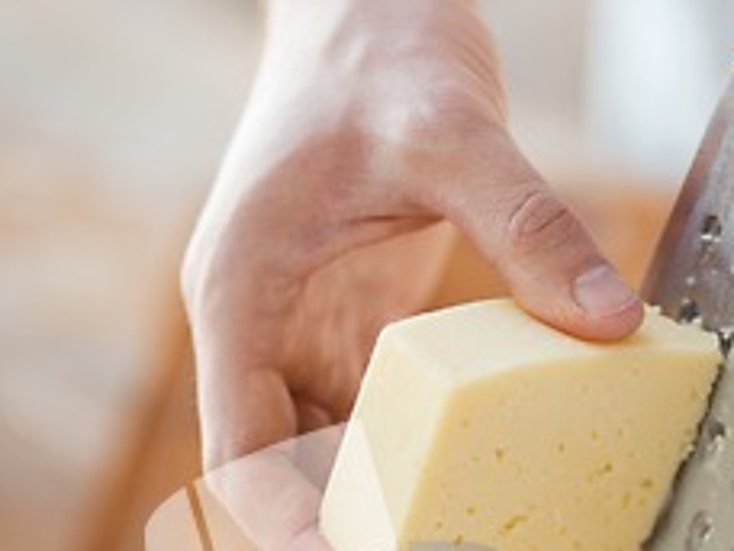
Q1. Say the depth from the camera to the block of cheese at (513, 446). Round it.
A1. Approx. 0.67 m.

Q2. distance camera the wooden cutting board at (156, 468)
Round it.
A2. Approx. 1.04 m.

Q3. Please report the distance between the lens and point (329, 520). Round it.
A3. Approx. 0.70 m.

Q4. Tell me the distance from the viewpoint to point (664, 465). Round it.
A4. Approx. 0.70 m.

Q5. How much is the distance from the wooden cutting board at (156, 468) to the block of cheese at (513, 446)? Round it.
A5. Approx. 0.39 m.

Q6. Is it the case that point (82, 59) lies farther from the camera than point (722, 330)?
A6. Yep.

